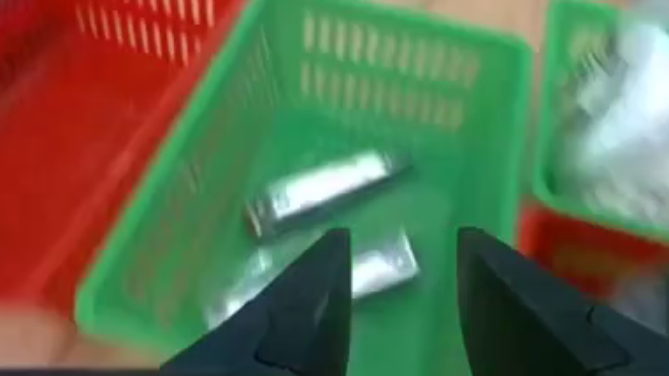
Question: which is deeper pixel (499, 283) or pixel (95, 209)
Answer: Pixel (95, 209)

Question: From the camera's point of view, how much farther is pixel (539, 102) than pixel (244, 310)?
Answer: 12.9 centimeters

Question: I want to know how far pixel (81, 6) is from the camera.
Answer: 26.9 centimeters

